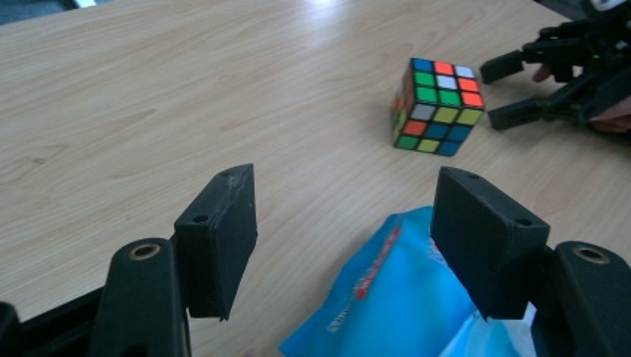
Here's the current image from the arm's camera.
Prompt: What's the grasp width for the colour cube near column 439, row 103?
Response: Around 7.4 centimeters across.

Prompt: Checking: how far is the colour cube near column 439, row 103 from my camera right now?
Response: That's 24.6 centimeters.

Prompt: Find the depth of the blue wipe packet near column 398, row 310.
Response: It's roughly 14.2 centimeters from the lens.

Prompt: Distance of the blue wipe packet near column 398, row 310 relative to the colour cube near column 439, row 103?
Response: roughly 16.6 centimeters

